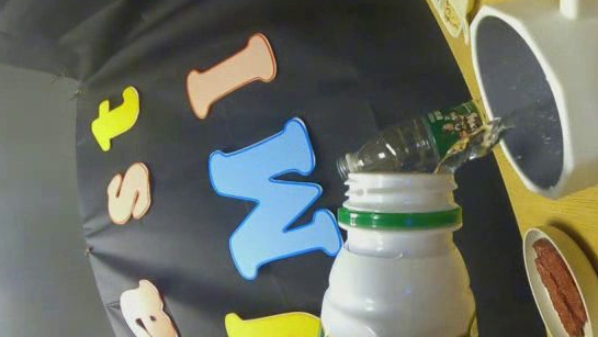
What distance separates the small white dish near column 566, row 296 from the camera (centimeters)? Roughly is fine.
Depth: 28 cm.
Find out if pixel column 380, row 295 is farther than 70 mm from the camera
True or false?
True.
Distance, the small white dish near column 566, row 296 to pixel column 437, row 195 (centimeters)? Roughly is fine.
Around 33 cm.
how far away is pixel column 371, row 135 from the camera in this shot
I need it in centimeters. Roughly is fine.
Roughly 77 cm.
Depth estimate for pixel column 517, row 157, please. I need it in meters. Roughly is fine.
Roughly 0.13 m from the viewpoint.
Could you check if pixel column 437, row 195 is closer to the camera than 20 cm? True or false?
True.
